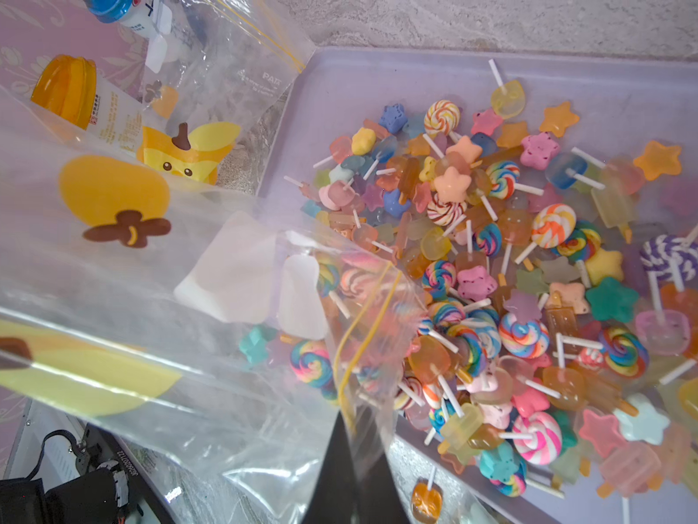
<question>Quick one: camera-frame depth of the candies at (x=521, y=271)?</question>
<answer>approximately 19.4 cm</answer>
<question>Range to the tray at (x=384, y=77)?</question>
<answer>approximately 26.2 cm</answer>
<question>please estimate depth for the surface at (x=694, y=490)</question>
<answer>approximately 15.5 cm</answer>
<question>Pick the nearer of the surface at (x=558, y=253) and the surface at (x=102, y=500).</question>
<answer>the surface at (x=558, y=253)</answer>
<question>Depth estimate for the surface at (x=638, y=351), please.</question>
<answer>approximately 16.1 cm</answer>
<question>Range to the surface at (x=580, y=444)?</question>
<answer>approximately 16.9 cm</answer>
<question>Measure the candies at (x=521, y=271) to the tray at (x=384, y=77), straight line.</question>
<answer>approximately 19.2 cm</answer>
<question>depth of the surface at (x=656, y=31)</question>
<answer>approximately 18.2 cm</answer>
